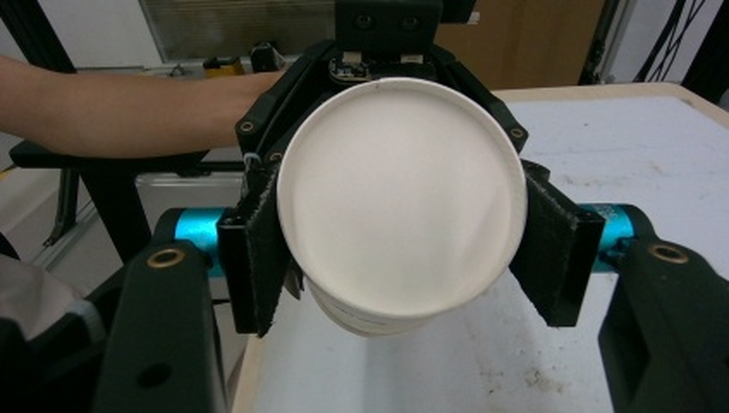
To fit around the white paper cup at pixel (403, 188), the fingers should spread 6.0 cm.
The white paper cup at pixel (403, 188) has a depth from the camera of 9.3 cm.
